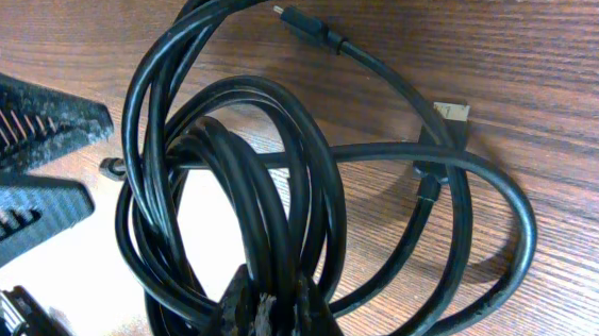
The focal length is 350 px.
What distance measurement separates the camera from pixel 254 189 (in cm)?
9.8

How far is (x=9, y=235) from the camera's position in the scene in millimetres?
113

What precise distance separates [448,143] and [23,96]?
0.552ft

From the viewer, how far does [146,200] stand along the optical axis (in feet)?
0.44

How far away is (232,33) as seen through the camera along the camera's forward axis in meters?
0.17

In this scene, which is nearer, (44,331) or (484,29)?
(484,29)

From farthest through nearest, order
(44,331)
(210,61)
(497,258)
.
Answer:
(44,331) > (210,61) > (497,258)

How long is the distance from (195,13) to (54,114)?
8.7cm

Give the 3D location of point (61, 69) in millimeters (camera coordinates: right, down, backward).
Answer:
(-210, -86, -289)

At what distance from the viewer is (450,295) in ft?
0.40

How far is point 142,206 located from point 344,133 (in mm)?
89

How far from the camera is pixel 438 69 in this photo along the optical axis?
0.414ft

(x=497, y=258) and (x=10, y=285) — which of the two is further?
(x=10, y=285)

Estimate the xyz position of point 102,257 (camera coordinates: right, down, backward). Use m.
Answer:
(-0.183, 0.083, -0.310)

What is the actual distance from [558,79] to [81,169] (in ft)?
1.11

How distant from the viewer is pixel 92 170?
0.951ft

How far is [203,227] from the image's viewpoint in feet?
0.71

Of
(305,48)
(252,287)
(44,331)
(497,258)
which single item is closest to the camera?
(252,287)

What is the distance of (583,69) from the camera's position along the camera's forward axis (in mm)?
105

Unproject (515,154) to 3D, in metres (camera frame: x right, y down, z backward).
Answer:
(0.072, -0.004, -0.118)

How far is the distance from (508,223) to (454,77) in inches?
2.15

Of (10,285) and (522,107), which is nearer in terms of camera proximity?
(522,107)
